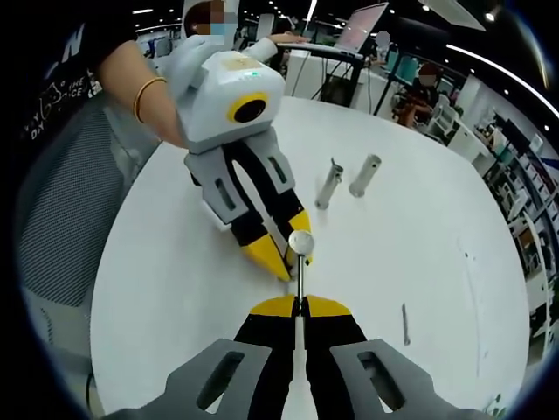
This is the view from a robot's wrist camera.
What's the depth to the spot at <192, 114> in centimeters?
roughly 9.1 cm
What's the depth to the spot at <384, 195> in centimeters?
roughly 27.3 cm
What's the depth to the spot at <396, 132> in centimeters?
roughly 45.8 cm
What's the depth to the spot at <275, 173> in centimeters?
roughly 15.7 cm
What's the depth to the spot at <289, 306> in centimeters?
roughly 9.4 cm
